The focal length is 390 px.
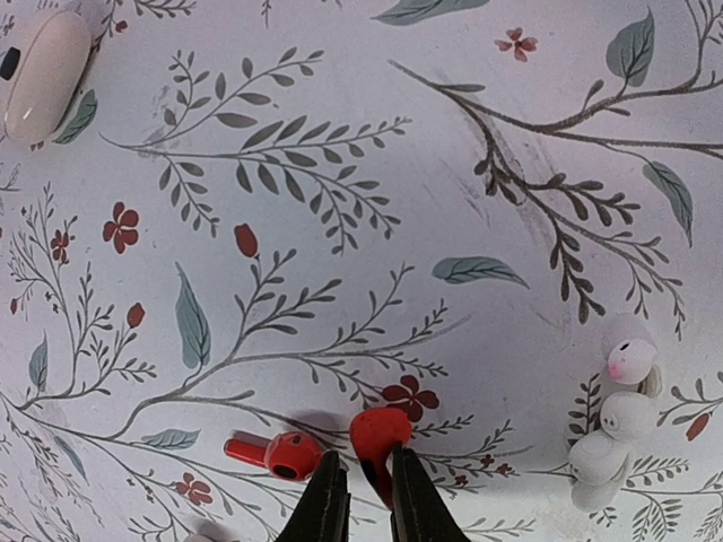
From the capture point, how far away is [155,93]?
0.339ft

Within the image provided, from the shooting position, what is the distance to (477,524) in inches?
3.97

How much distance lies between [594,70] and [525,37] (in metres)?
0.022

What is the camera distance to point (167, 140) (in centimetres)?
10.4

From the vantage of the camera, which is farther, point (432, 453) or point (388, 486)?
point (432, 453)

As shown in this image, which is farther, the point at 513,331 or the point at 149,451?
the point at 149,451

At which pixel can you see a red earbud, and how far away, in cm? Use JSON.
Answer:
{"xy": [380, 431], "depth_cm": 9.1}

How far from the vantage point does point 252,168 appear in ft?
0.331

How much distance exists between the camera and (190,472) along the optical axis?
114mm

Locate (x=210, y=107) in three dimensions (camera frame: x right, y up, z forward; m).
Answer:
(-0.045, 0.047, 0.101)

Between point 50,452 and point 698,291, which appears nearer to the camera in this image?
point 698,291

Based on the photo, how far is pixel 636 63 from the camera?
0.082m

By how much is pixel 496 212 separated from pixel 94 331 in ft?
0.452

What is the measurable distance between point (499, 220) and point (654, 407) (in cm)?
6.9

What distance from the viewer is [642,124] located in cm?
8.4

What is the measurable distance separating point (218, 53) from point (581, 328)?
0.431 feet

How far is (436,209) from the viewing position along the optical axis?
0.311 ft

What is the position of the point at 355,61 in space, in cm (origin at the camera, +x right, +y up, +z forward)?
(-0.2, 5.6, 9.4)
